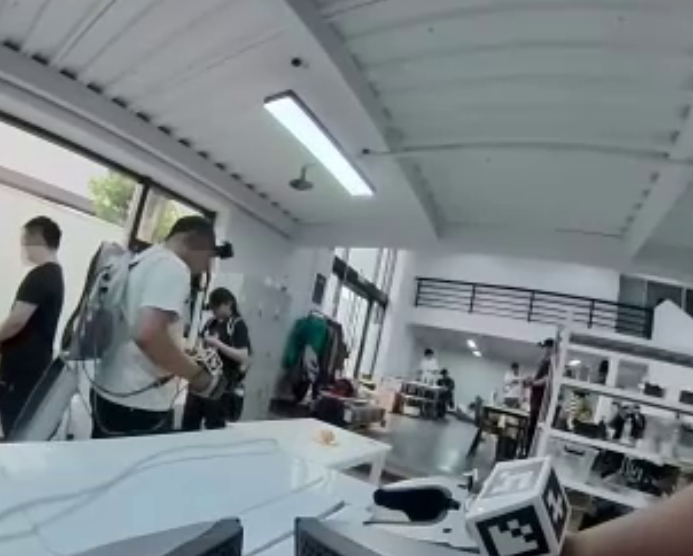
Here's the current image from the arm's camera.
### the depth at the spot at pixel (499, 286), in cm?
The spot at pixel (499, 286) sits about 509.6cm away.

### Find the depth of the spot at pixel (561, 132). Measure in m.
That's 2.173m.

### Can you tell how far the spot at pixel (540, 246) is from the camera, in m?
I'd say 3.442m.

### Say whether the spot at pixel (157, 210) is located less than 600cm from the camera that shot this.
Yes

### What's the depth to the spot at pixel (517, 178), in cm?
Somewhere near 281.1cm.

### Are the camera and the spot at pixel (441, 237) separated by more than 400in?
No

